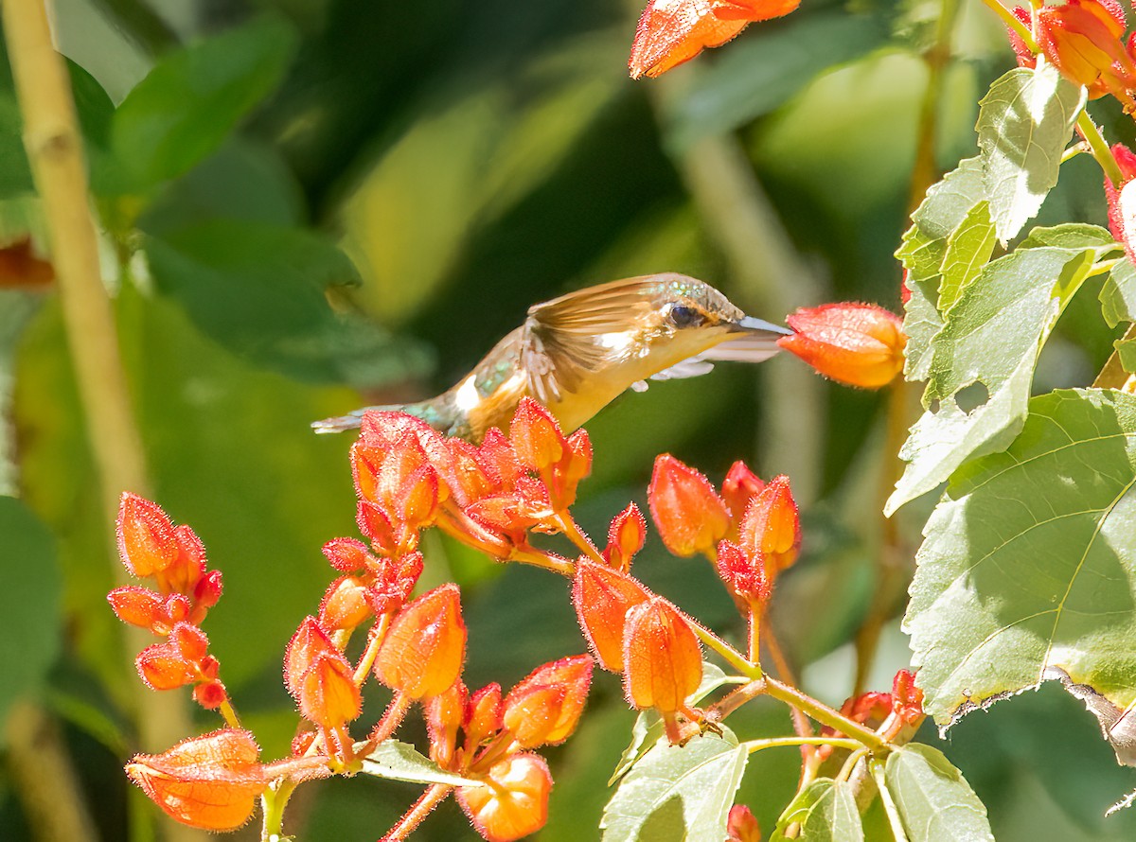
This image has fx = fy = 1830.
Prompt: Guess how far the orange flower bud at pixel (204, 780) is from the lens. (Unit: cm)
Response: approximately 23.1 centimeters

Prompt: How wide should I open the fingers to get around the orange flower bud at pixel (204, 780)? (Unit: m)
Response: approximately 0.012 meters

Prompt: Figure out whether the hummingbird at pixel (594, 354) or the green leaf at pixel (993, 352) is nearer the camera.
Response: the green leaf

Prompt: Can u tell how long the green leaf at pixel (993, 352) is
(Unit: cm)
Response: approximately 4.5 centimeters

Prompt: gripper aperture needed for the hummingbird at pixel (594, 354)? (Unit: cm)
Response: approximately 2.0 centimeters

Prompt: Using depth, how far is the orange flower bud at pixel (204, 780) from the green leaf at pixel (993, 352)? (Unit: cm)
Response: approximately 11.5 centimeters

